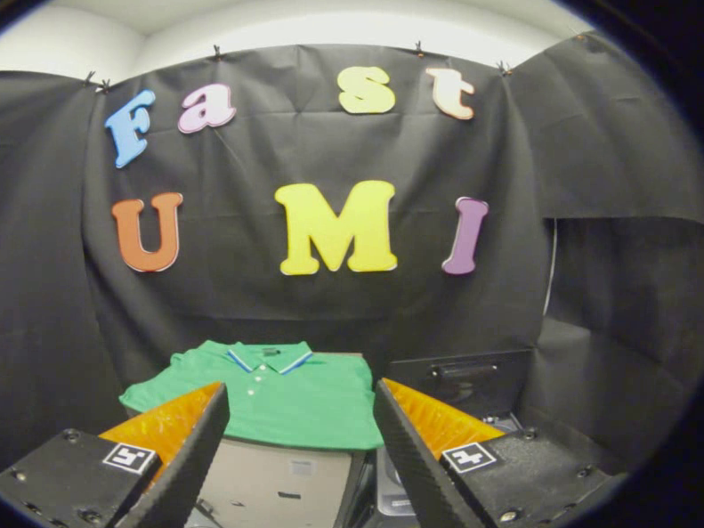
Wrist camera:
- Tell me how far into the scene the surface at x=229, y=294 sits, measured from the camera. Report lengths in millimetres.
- 907 mm
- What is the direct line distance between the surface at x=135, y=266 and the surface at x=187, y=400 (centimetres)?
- 106.1 cm
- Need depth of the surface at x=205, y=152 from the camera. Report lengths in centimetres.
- 80.0 cm
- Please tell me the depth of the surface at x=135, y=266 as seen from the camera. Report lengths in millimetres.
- 861 mm
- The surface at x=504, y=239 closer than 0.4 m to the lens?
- no
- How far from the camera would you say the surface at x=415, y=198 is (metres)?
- 0.879 m
